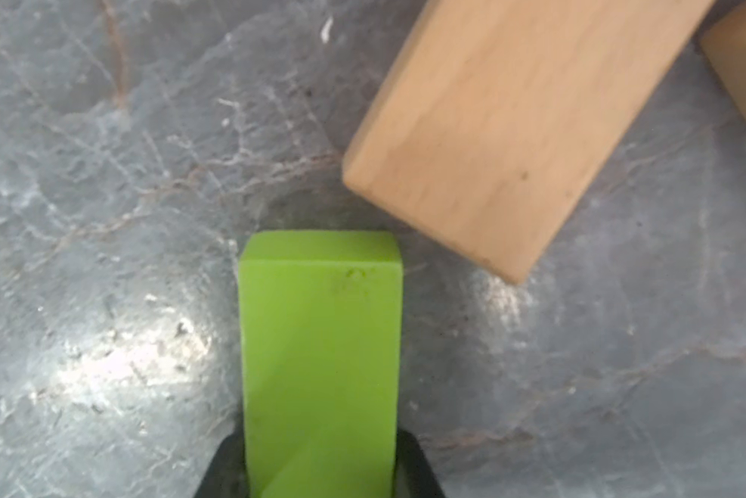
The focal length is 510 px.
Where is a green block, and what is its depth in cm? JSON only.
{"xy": [317, 280], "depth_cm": 7.4}
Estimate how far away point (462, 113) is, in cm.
6.8
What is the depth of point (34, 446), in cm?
10.0
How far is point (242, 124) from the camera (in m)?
0.083
